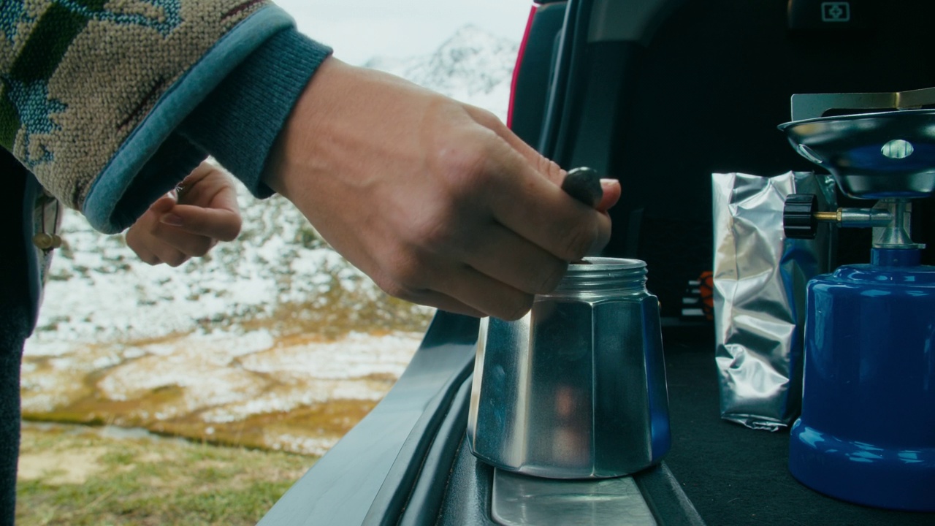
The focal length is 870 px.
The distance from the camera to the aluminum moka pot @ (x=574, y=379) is 17 inches.
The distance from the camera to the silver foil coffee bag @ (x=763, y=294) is 22 inches.
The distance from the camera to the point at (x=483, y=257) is 13 inches.
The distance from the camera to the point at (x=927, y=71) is 27 inches.
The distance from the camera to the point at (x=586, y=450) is 17 inches.
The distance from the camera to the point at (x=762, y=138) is 28 inches.
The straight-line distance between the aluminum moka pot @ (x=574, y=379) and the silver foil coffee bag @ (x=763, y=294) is 7 inches.
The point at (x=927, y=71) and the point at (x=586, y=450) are 18 inches apart.
